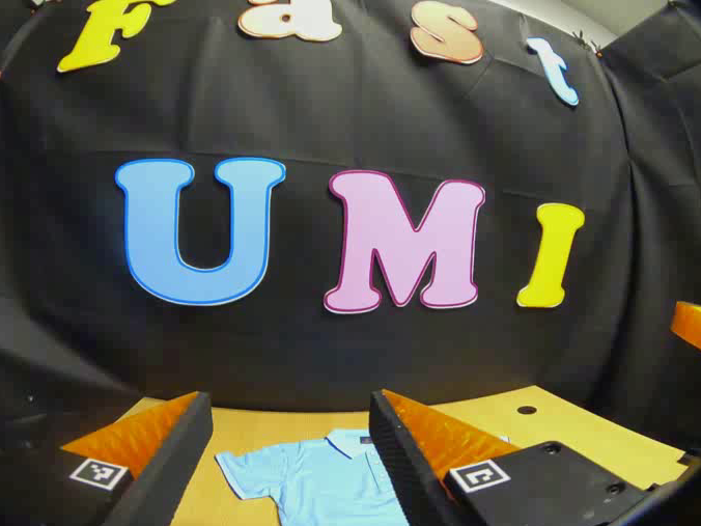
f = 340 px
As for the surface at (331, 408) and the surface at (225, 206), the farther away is the surface at (331, 408).
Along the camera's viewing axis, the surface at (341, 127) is 60 cm out.
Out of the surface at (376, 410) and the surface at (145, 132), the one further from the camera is the surface at (145, 132).
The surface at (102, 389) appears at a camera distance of 57 cm.
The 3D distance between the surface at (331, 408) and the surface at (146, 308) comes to 48 cm.
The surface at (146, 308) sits 57 cm from the camera.
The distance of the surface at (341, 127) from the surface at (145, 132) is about 39 cm.
